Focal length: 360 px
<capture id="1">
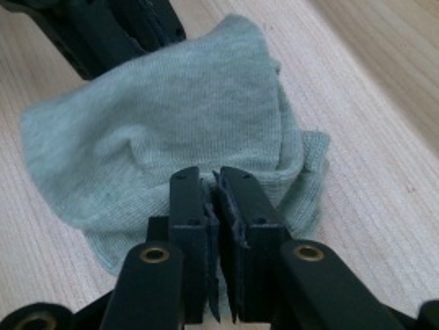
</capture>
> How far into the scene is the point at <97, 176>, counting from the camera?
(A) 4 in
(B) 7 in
(A) 4 in
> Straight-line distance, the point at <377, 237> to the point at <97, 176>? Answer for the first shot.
4 in
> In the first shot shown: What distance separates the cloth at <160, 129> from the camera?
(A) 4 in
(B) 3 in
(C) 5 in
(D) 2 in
(A) 4 in
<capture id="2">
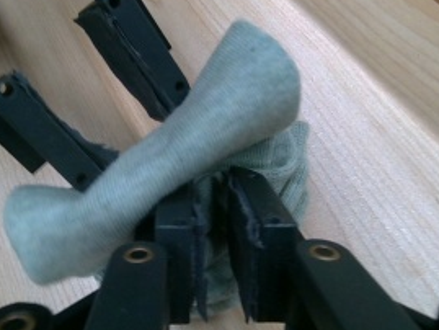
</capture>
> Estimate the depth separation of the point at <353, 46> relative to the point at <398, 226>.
1 in
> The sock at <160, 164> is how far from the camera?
3 in
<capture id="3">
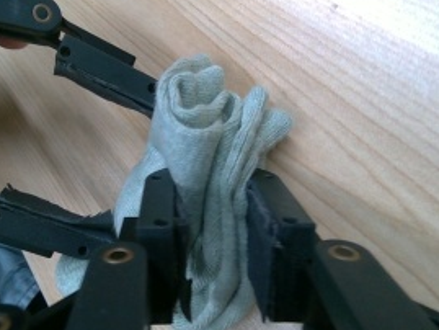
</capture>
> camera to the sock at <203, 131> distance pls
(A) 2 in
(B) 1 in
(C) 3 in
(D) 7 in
(C) 3 in
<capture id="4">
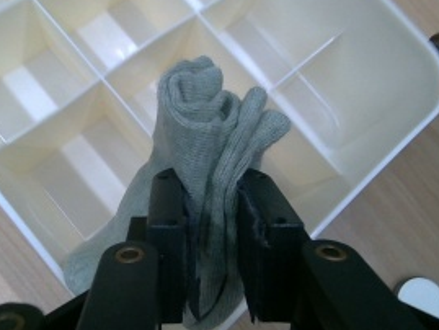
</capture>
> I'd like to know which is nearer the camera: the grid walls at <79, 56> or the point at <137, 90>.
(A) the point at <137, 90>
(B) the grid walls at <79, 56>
(B) the grid walls at <79, 56>
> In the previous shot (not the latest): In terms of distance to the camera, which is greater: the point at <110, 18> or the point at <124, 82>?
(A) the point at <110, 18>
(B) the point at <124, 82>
(A) the point at <110, 18>
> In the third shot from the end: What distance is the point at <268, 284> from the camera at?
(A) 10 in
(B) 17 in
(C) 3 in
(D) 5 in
(C) 3 in
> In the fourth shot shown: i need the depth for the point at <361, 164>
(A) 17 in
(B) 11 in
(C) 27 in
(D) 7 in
(D) 7 in
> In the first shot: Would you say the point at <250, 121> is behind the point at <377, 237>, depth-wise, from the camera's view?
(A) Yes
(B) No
(B) No
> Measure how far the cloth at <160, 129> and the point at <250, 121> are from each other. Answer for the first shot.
1 in
